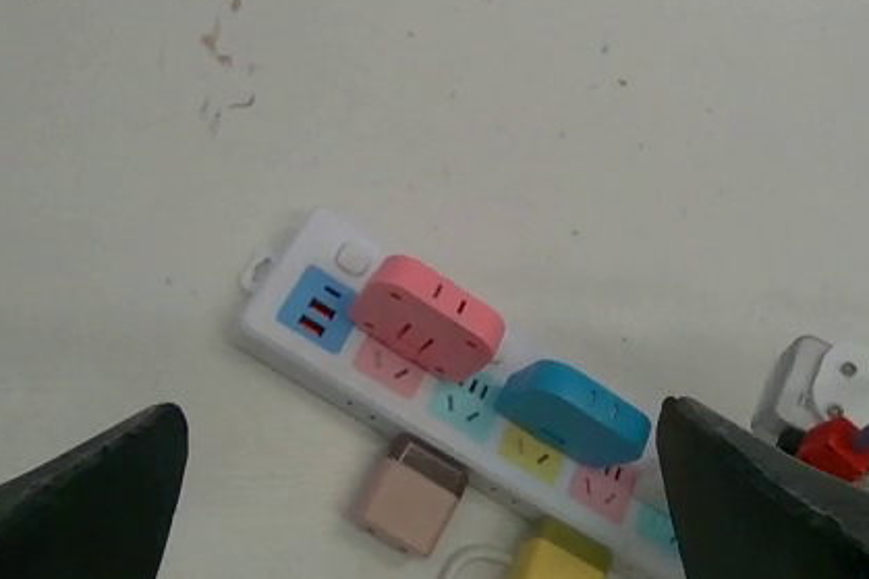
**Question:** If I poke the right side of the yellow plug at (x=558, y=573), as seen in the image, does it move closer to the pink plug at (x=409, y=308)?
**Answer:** yes

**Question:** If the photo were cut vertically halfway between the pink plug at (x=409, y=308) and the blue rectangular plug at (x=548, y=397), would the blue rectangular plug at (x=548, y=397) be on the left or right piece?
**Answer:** right

